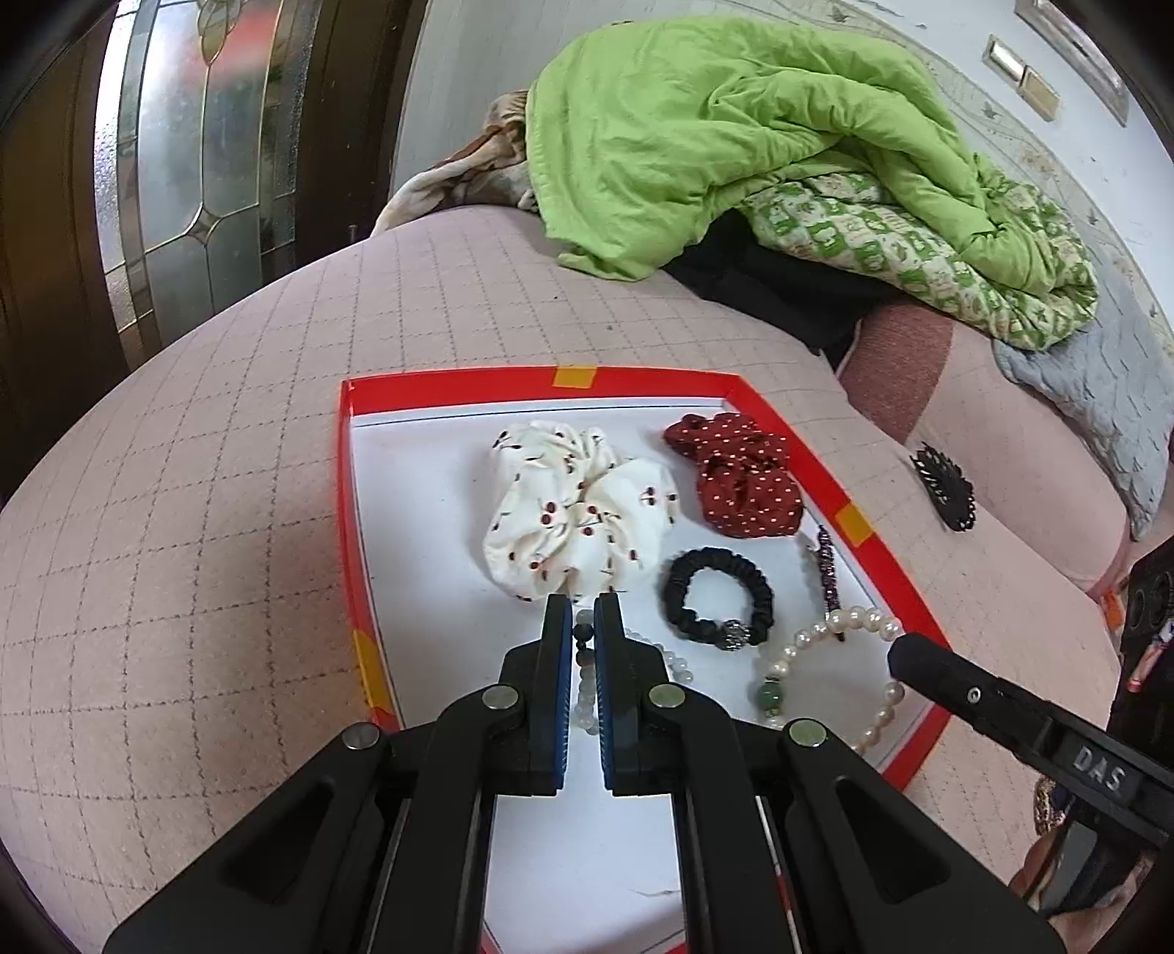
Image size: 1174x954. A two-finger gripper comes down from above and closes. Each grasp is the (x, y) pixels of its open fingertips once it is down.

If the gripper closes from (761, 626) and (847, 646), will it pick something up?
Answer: No

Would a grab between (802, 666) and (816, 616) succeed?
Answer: Yes

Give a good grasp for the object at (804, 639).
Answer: [[798, 680], [812, 600]]

